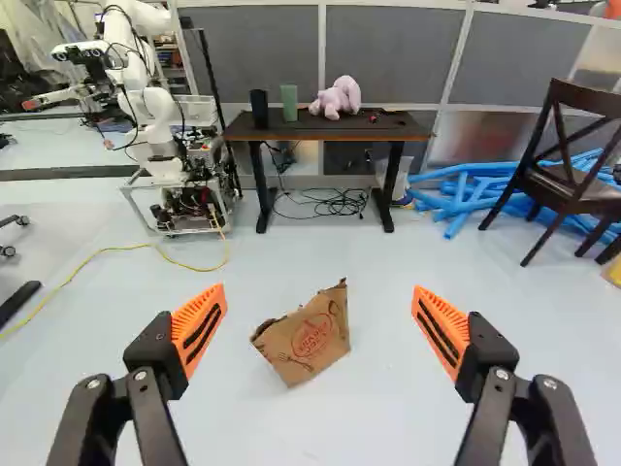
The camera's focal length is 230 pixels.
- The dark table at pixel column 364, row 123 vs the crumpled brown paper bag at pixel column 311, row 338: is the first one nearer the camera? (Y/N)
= N
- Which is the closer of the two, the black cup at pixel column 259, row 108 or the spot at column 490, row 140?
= black cup at pixel column 259, row 108
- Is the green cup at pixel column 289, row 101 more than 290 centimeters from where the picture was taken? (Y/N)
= N
